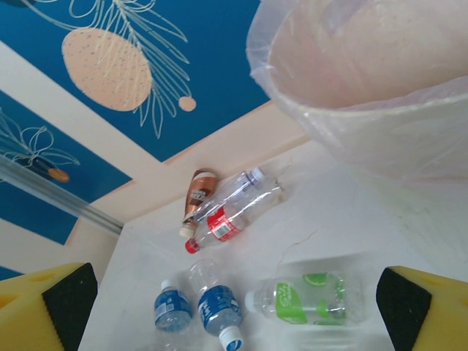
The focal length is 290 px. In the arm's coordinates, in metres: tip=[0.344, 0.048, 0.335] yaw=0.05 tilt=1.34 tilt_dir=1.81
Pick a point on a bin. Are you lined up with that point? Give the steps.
Bin: pixel (380, 124)
Where the gripper would land if lowered vertically: below the picture
Offset right in the picture ≈ 0.062 m
Offset up in the picture ≈ 0.075 m
Picture right, in the arm's axes = (cos(yaw), sin(yaw)) = (cos(0.05), sin(0.05)) = (0.999, 0.050)
Picture up, in the arm's axes = (-sin(yaw), cos(yaw)) = (-0.050, 0.999)
Move = offset right · picture right + offset up · picture up = 0.062 · (0.999, 0.050) + 0.075 · (-0.050, 0.999) = (0.058, 0.078) m
Target = tip + move = (0.344, 0.048) + (0.058, 0.078) = (0.402, 0.126) m
Length of the move = √(0.058² + 0.078²) = 0.097 m
Lined up (within 0.02 m)? 0.097 ≥ 0.02, so no
